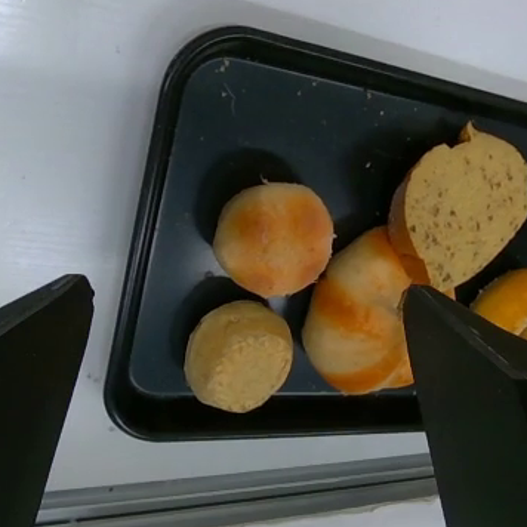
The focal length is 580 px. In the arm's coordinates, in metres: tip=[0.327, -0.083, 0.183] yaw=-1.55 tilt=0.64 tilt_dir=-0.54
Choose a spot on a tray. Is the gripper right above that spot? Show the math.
Tray: pixel (179, 162)
Going straight down, the gripper lands at: (142, 157)
Gap right in the image ≈ 0.022 m
Gap up in the image ≈ -0.007 m
Image right, in the arm's axes = (cos(yaw), sin(yaw)) = (cos(-1.55), sin(-1.55)) = (0.021, -1.000)
Image up, in the arm's axes = (-sin(yaw), cos(yaw)) = (1.000, 0.021)
Move = gap right · image right + gap up · image up = 0.022 · (0.021, -1.000) + (-0.007) · (1.000, 0.021) = (-0.007, -0.022) m
Target = tip + move = (0.327, -0.083) + (-0.007, -0.022) = (0.320, -0.105) m
Length of the move = √((-0.007)² + (-0.022)²) = 0.023 m
Lined up (within 0.02 m)? 0.023 ≥ 0.02, so no
